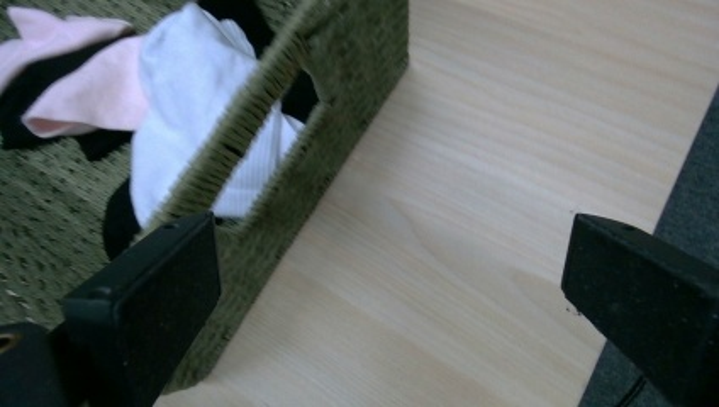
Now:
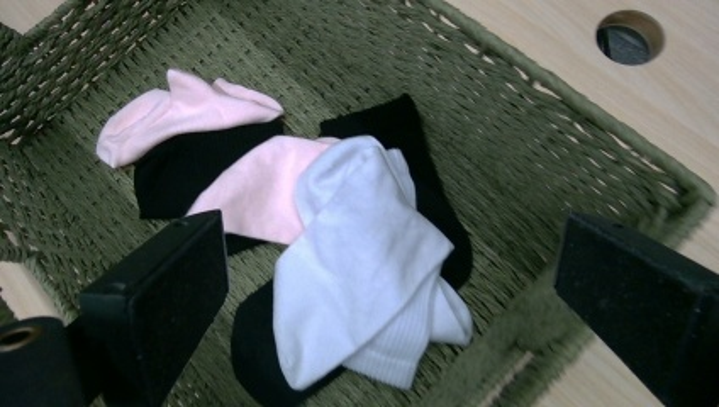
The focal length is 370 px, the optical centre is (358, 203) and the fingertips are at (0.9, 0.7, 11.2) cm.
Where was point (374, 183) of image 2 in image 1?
[191, 28]
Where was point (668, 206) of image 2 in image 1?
out of view
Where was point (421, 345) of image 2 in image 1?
[268, 168]
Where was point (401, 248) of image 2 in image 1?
[230, 80]
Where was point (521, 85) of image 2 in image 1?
out of view
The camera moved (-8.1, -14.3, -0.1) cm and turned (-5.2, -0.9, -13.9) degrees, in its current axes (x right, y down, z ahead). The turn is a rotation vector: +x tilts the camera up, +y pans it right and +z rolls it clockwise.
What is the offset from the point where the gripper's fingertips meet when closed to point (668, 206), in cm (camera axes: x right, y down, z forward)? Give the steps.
Match in image 1: out of view, so can't triangulate
Estimated depth ≈ 15.2 cm
Right of the camera ≈ 12.9 cm
Down from the camera ≈ 0.1 cm
From the fingertips = (right, down, depth) - fingertips = (12.9, 0.1, 15.2) - (0.9, 0.7, 11.2) = (12.0, -0.6, 4.0) cm
Between the fingers? no
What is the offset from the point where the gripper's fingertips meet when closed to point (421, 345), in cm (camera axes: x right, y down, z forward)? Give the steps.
Match in image 1: (268, 168)
Lens distortion: small
With the camera's turn undone = (268, 168) rotated by (5.2, 0.9, 13.9) degrees = (288, 114)
Parallax in y = 114 - 345 = -231 px
Pixels from centre = 114 - 203 = -89 px
Depth = (focal length * move down - pixels from centre * move ahead) / parallax = (370 * (-14.3) - (-89) * (-0.1)) / (-231) = (-5291 - 8.9) / (-231) = -5299.9 / (-231) = 22.9 cm
Right of the camera = (x - centre x) * depth / focal length = (421 - 358) * 22.9 / 370 = 3.9 cm
Down from the camera = (y - centre y) * depth / focal length = (345 - 203) * 22.9 / 370 = 8.8 cm
From the fingertips = (right, down, depth) - fingertips = (3.9, 8.8, 22.9) - (0.9, 0.7, 11.2) = (3.0, 8.1, 11.7) cm
Between the fingers? no
